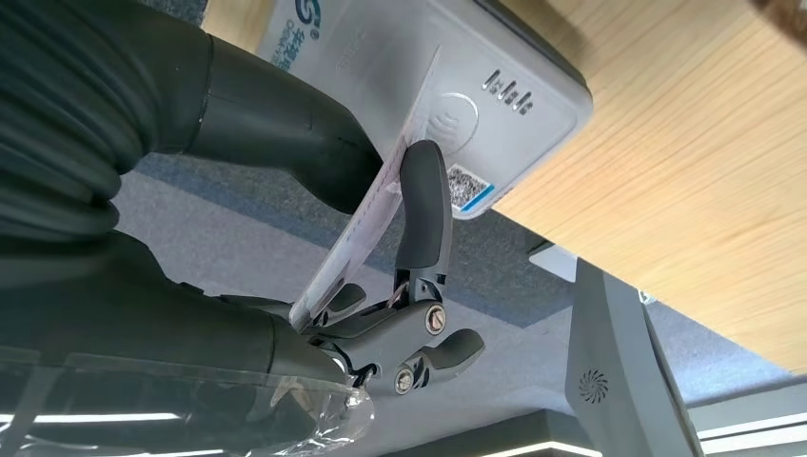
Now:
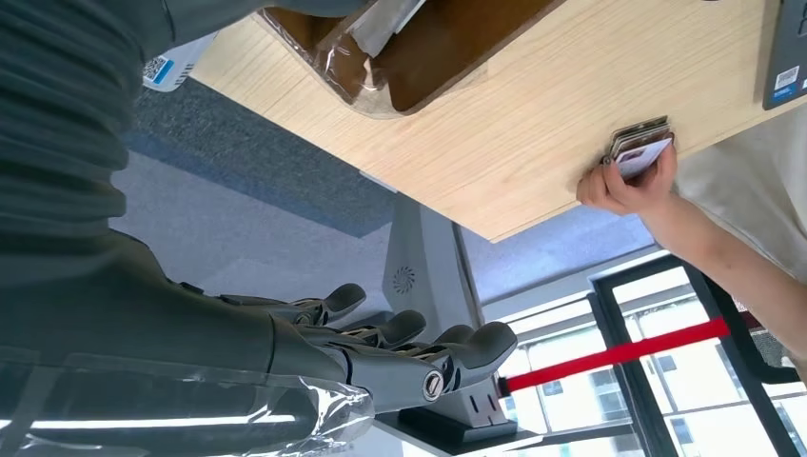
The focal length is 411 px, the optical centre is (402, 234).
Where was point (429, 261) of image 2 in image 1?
[627, 366]
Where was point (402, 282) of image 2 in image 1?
[591, 389]
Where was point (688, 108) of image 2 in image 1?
out of view
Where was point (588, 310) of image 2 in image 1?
out of view
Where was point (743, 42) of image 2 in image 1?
out of view
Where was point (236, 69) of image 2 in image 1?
[531, 185]
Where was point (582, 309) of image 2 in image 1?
out of view
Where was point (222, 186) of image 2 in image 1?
[389, 275]
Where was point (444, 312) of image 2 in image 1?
[655, 435]
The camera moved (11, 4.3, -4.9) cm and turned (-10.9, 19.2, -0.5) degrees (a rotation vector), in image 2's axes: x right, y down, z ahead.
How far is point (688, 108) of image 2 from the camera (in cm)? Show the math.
Same point in image 1: out of view, so can't triangulate
Depth: about 40.5 cm
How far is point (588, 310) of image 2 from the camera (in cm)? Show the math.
Same point in image 1: out of view, so can't triangulate
Depth: about 348.2 cm
